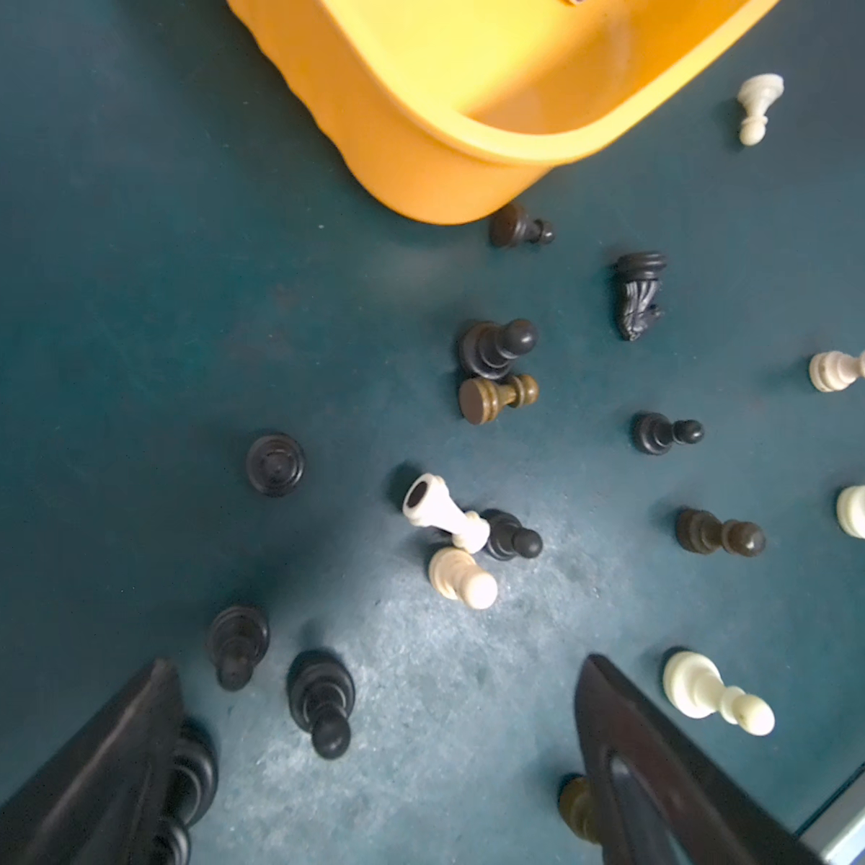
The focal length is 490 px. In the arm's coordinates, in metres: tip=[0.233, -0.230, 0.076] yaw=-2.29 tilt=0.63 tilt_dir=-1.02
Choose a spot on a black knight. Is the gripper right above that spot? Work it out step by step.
Black knight: at (639, 295)
Spot straight below the gripper: (333, 611)
Gap right in the picture ≈ 0.115 m
Gap up in the picture ≈ 0.106 m
Picture right, in the arm's axes = (cos(yaw), sin(yaw)) = (cos(-2.29), sin(-2.29)) = (-0.659, -0.752)
Picture up, in the arm's axes = (-sin(yaw), cos(yaw)) = (0.752, -0.659)
Move = gap right · picture right + gap up · picture up = 0.115 · (-0.659, -0.752) + 0.106 · (0.752, -0.659) = (0.004, -0.156) m
Target = tip + move = (0.233, -0.230) + (0.004, -0.156) = (0.237, -0.386) m
Length of the move = √(0.004² + (-0.156)²) = 0.156 m
Lined up (within 0.02 m)? 0.156 ≥ 0.02, so no
